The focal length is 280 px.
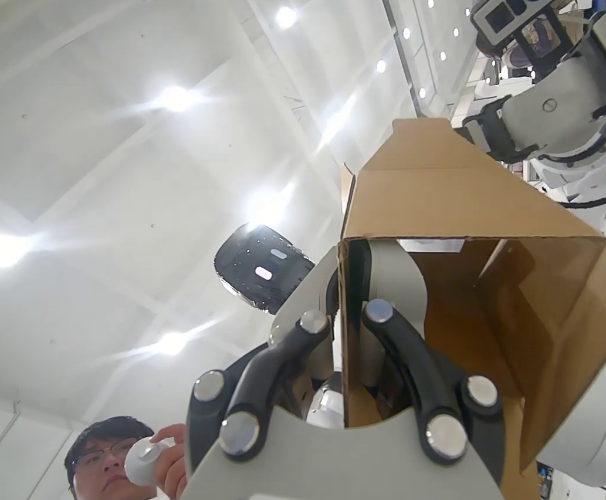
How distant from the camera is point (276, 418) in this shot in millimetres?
67

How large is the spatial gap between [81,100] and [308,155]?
9.123 feet

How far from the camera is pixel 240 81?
368.9 cm

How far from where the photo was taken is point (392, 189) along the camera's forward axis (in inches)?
4.62

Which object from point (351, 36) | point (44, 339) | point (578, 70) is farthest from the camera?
point (351, 36)

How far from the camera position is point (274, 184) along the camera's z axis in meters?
4.182

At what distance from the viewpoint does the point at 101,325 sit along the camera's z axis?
12.269 feet

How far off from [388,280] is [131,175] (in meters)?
4.024

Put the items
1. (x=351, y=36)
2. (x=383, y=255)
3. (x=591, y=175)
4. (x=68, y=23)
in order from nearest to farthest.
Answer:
(x=383, y=255) < (x=591, y=175) < (x=68, y=23) < (x=351, y=36)

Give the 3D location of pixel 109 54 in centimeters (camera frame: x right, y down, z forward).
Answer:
(-209.8, -211.7, 308.7)

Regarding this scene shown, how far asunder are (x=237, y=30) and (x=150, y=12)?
1.000 metres

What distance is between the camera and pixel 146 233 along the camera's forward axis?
367.0 centimetres

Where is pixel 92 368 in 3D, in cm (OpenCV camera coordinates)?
(-269.5, 152.4, 380.6)

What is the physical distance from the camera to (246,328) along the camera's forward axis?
4.233m

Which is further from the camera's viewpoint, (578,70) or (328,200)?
(328,200)

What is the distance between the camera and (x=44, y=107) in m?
2.960

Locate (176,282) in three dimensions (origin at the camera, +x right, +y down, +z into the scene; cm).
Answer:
(-165.6, 43.9, 394.6)

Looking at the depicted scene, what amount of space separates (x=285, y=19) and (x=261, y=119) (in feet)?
4.657

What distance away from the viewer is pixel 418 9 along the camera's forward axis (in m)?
4.680

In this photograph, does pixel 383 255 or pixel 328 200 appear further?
pixel 328 200

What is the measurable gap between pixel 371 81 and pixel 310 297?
5451 mm

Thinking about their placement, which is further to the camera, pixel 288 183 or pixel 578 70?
pixel 288 183

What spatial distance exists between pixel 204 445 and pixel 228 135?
162.86 inches
